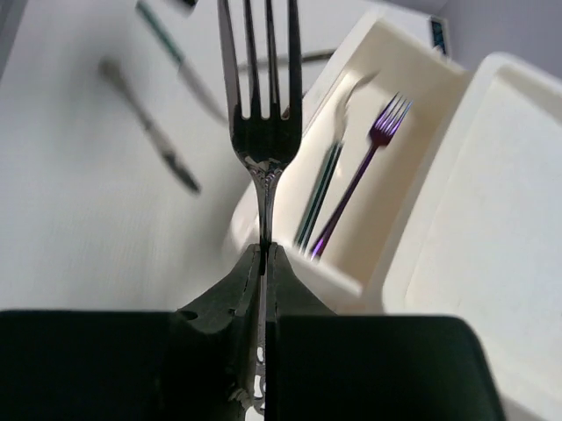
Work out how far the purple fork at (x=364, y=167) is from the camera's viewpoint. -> 0.333 m
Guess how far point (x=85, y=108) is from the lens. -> 0.443 m
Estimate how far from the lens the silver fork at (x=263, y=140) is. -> 0.121 m
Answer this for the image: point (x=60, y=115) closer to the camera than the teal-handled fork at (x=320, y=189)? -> no
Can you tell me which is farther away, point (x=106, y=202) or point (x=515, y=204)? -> point (x=106, y=202)
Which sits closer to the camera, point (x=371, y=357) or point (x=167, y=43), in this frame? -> point (x=371, y=357)
